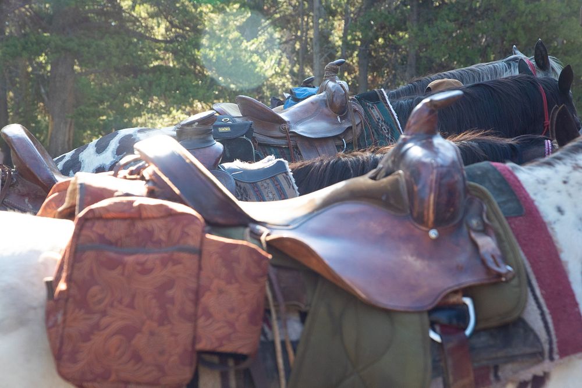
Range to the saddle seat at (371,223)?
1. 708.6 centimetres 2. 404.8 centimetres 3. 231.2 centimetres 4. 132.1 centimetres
4.
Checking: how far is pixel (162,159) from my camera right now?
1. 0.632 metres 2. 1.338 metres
2.
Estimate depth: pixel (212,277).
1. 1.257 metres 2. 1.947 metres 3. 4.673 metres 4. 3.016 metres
1.
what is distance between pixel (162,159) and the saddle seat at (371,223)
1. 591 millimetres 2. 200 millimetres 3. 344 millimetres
3.
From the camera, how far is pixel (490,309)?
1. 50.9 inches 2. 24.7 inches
1.
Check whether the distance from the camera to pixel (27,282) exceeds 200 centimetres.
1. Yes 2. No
2.
